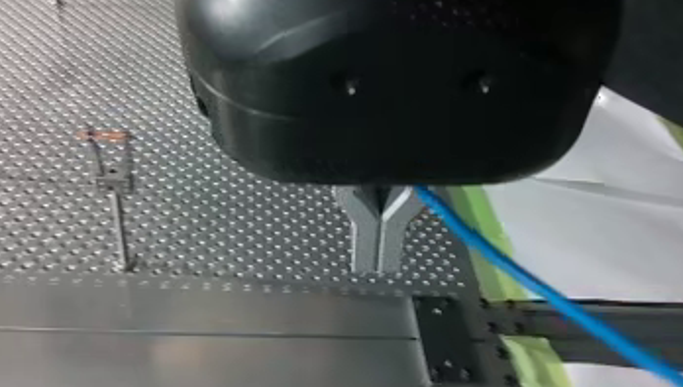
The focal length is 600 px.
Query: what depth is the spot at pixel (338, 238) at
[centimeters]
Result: about 66.5 centimeters
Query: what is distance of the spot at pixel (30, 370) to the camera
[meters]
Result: about 0.490 meters
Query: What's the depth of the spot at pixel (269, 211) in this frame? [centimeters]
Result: about 67.5 centimeters
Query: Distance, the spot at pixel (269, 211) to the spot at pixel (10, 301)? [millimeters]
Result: about 271 millimeters
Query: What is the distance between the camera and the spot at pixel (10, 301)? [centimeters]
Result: about 53.2 centimeters
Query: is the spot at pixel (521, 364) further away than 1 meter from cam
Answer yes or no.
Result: no
